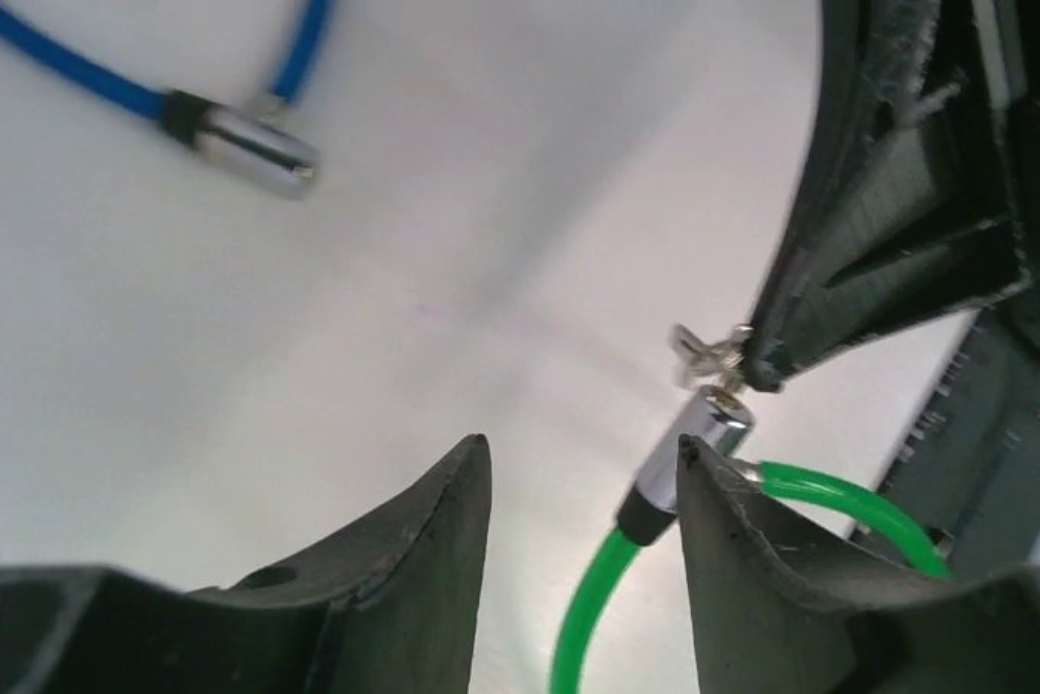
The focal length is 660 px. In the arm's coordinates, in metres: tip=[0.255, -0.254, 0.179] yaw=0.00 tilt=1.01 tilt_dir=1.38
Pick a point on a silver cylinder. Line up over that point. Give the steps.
Silver cylinder: at (247, 146)
Where the gripper would land: (484, 443)
Gap right in the image ~ -0.102 m
Gap up in the image ~ 0.121 m
Image right, in the arm's axes = (cos(yaw), sin(yaw)) = (cos(0.00), sin(0.00)) = (1.000, 0.000)
Image up, in the arm's axes = (-sin(yaw), cos(yaw)) = (0.000, 1.000)
Move = gap right * image right + gap up * image up = -0.102 * (1.000, 0.000) + 0.121 * (0.000, 1.000) = (-0.102, 0.121) m
New position = tip + move = (0.255, -0.254) + (-0.102, 0.121) = (0.153, -0.133) m
Distance to move = sqrt((-0.102)**2 + 0.121**2) = 0.158 m
Lined up before the move (within 0.02 m)? 0.158 >= 0.02, so no
